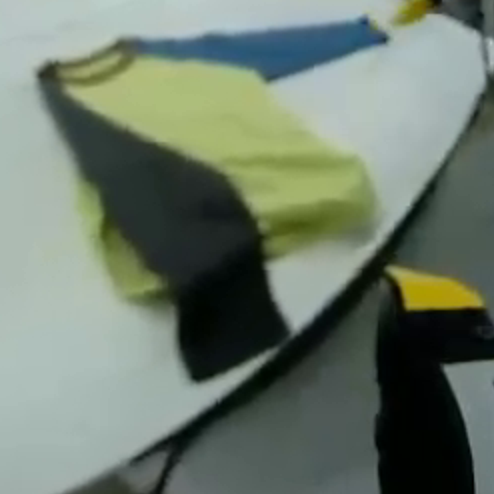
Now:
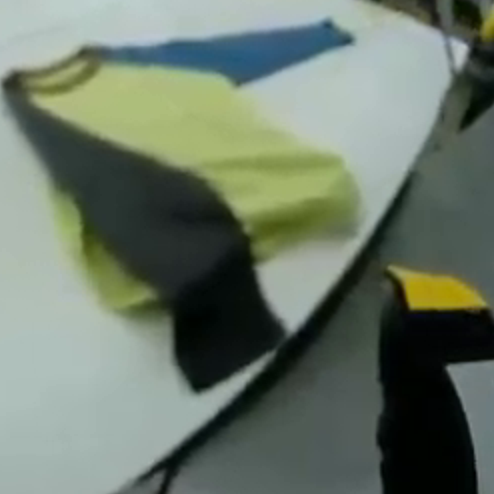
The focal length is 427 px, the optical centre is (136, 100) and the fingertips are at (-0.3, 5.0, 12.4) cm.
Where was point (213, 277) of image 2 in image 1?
[222, 272]
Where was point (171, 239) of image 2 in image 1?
[184, 233]
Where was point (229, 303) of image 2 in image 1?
[235, 298]
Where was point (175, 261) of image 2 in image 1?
[186, 255]
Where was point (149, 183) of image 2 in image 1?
[167, 178]
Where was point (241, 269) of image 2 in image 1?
[251, 265]
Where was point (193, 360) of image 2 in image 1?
[196, 353]
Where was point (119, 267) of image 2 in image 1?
[133, 254]
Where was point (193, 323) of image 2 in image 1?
[197, 317]
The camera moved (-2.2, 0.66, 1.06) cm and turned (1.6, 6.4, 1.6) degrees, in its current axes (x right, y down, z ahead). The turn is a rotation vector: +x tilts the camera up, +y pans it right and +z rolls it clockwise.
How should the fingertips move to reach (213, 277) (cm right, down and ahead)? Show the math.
Match in image 1: (222, 272)
Lens distortion: large, but it mostly cancels out here
Without the rotation = (222, 272) rotated by (-1.6, -6.4, -1.6) degrees = (179, 281)
Parallax in x = 179 - 213 = -34 px
Pixels from centre = 179 - 136 = 43 px
Depth = (focal length · move right - pixels from centre · move ahead) / parallax = (427 · (-2.2) - 43 · 1.06) / (-34) = (-939.4 - 45.58) / (-34) = -984.98 / (-34) = 29.0 cm
Right of the camera ≈ 5.6 cm
Down from the camera ≈ 13.0 cm
From the fingertips = (right, down, depth) - fingertips = (5.6, 13.0, 29.0) - (-0.3, 5.0, 12.4) = (5.9, 8.0, 16.6) cm
Would the fingertips close on that exact spot? no
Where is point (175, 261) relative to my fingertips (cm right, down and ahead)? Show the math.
Match in image 1: (186, 255)
Lens distortion: small
Without the rotation = (186, 255) rotated by (-1.6, -6.4, -1.6) degrees = (143, 267)
Parallax in x = 143 - 175 = -32 px
Pixels from centre = 143 - 136 = 7 px
Depth = (focal length · move right - pixels from centre · move ahead) / parallax = (427 · (-2.2) - 7 · 1.06) / (-32) = (-939.4 - 7.42) / (-32) = -946.82 / (-32) = 29.6 cm
Right of the camera ≈ 2.8 cm
Down from the camera ≈ 11.8 cm
From the fingertips = (right, down, depth) - fingertips = (2.8, 11.8, 29.6) - (-0.3, 5.0, 12.4) = (3.1, 6.8, 17.2) cm
Would the fingertips close on that exact spot? no
